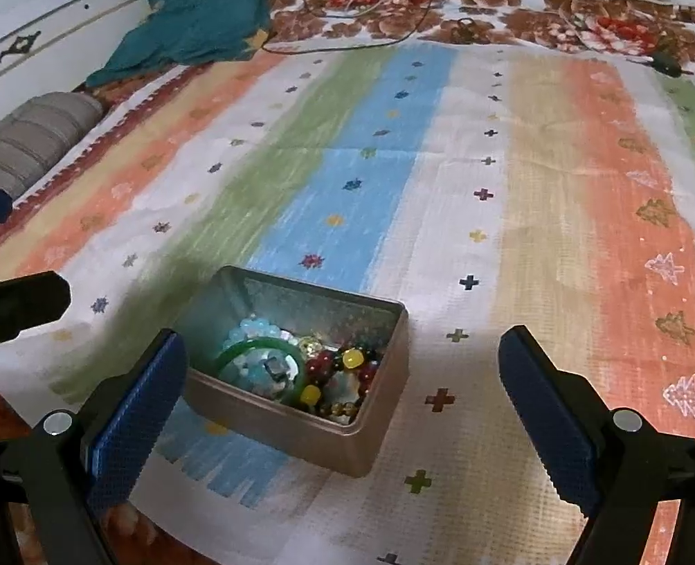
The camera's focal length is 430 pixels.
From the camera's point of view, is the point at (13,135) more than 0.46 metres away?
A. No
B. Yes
B. Yes
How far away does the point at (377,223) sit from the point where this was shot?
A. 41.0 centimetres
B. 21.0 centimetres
A. 41.0 centimetres
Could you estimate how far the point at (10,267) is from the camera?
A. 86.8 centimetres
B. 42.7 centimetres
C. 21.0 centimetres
B. 42.7 centimetres
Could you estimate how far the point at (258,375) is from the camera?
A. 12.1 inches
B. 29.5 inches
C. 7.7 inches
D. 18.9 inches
A. 12.1 inches
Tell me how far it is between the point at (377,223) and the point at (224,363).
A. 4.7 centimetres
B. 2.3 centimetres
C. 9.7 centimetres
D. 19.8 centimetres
D. 19.8 centimetres
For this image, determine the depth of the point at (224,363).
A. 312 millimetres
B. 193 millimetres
A. 312 millimetres
